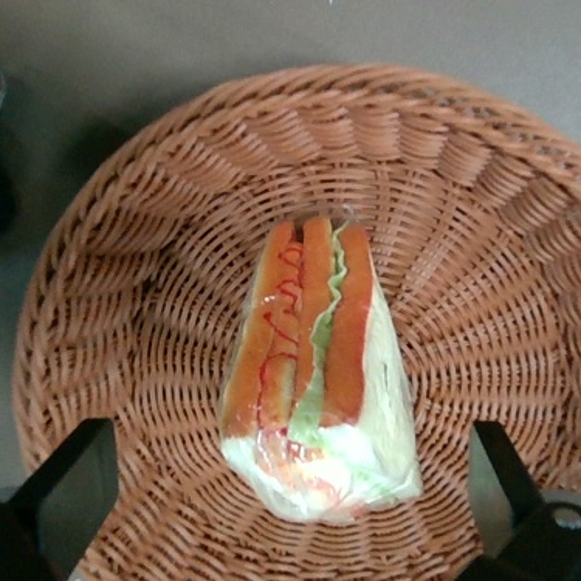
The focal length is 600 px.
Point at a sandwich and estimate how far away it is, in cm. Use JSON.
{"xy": [315, 400], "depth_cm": 18.4}
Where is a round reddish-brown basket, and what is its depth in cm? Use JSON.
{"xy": [521, 268], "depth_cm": 29.3}
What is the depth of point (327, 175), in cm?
28.6
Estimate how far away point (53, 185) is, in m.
0.305
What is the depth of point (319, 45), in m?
0.291
